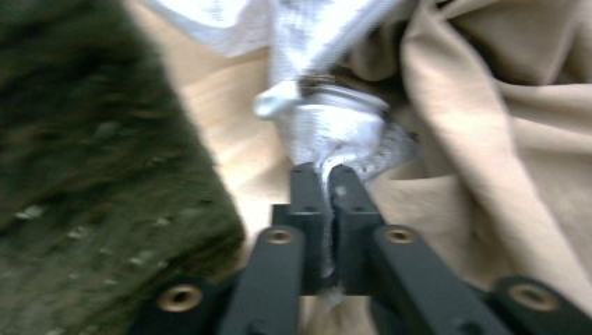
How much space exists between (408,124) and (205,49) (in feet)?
0.390

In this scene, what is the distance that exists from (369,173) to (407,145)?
2.5 centimetres

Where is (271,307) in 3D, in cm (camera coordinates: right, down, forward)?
(-0.4, 2.3, 5.0)

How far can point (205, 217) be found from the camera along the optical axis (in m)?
0.079

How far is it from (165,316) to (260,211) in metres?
0.079

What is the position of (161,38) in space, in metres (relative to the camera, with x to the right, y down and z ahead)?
(-0.079, -0.076, 0.176)

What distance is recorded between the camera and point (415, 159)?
13.0 cm

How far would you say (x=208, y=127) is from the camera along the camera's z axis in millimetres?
149

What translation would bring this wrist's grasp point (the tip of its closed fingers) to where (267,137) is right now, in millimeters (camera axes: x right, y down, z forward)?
(-24, -22, 35)

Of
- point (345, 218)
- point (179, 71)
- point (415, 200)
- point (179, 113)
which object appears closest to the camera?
point (179, 113)

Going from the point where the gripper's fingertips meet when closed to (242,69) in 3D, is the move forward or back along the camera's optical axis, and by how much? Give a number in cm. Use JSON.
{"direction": "forward", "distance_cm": 5.4}

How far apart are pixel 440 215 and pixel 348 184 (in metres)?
0.037

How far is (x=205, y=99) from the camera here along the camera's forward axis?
157 millimetres

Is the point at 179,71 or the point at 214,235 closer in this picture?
the point at 214,235

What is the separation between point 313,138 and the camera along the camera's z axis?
0.111m

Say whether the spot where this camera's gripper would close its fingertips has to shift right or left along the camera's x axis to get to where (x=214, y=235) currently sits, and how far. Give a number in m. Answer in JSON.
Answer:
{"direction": "left", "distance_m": 0.033}

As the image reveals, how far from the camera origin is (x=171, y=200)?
66 mm

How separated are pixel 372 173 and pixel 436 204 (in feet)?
0.089

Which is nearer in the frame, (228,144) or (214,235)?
(214,235)

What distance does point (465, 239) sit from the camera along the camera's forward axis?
0.104 metres

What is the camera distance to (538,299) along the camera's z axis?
0.055m

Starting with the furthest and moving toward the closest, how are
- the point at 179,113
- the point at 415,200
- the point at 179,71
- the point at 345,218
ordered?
the point at 179,71, the point at 415,200, the point at 345,218, the point at 179,113

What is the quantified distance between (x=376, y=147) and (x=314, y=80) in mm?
38

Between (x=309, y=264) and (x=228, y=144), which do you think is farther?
(x=228, y=144)

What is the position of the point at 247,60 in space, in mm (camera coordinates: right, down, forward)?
(-27, -60, 170)

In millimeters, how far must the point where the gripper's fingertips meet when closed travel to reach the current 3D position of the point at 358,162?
17

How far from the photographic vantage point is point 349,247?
78mm
